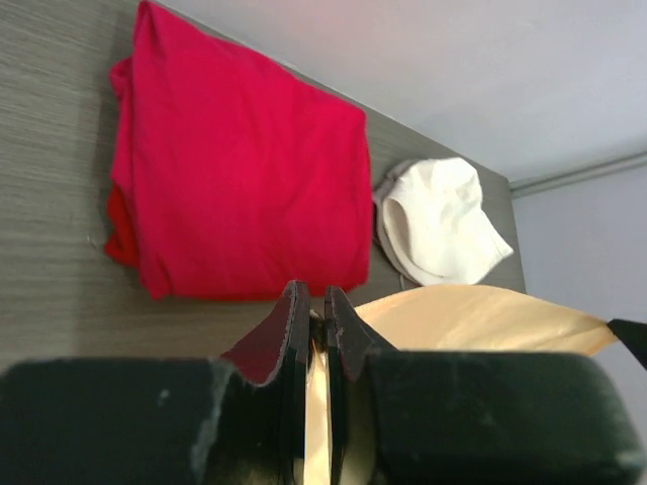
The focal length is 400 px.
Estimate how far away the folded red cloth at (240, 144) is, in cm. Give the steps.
Physical size ≈ 22.3 cm
Edges: (237, 299), (243, 47)
Size in pixels = √((243 - 237)² + (299 - 47)²) = 252 px
Distance = focal length × physical size / size in pixels = 400 × 22.3 / 252 = 35.4 cm
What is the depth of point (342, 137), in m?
0.43
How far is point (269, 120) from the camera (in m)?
0.36
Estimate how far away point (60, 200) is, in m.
0.27
